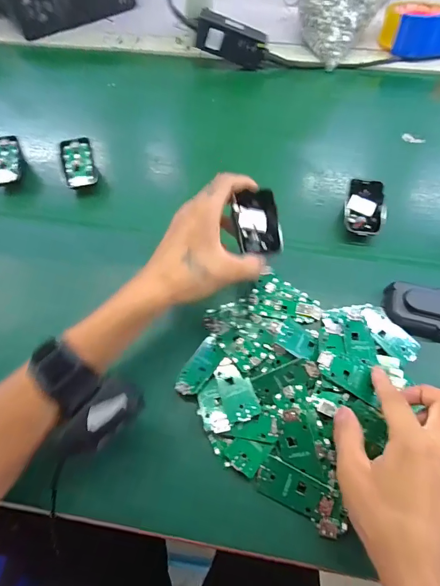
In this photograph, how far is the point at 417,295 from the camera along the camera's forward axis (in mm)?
376

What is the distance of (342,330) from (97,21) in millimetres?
748

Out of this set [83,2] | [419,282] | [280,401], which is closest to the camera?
[280,401]

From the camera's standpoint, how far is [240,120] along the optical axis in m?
0.720

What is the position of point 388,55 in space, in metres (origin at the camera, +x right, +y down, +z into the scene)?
(0.289, -0.408, 0.607)

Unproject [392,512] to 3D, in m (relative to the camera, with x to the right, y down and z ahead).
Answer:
(0.115, 0.147, 0.250)

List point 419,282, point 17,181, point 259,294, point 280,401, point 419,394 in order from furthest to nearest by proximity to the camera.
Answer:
point 17,181 → point 419,282 → point 259,294 → point 280,401 → point 419,394

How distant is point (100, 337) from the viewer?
0.294 metres

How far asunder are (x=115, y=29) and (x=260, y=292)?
0.652 metres

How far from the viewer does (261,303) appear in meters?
0.387

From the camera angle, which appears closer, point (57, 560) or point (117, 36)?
point (57, 560)

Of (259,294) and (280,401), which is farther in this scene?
(259,294)

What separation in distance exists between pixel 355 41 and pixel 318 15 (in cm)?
7.9

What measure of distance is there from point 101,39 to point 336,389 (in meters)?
0.745

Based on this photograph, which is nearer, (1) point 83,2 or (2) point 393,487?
(2) point 393,487

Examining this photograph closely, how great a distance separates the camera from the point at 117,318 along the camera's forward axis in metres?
0.291

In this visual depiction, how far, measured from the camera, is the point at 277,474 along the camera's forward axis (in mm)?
325

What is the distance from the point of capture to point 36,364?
0.279m

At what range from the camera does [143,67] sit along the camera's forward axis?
810 millimetres

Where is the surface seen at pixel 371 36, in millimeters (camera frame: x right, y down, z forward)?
(294, -497, 684)

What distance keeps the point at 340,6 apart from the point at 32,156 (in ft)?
1.787

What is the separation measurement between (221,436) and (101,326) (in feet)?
0.489

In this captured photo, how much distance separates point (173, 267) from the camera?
0.303 m
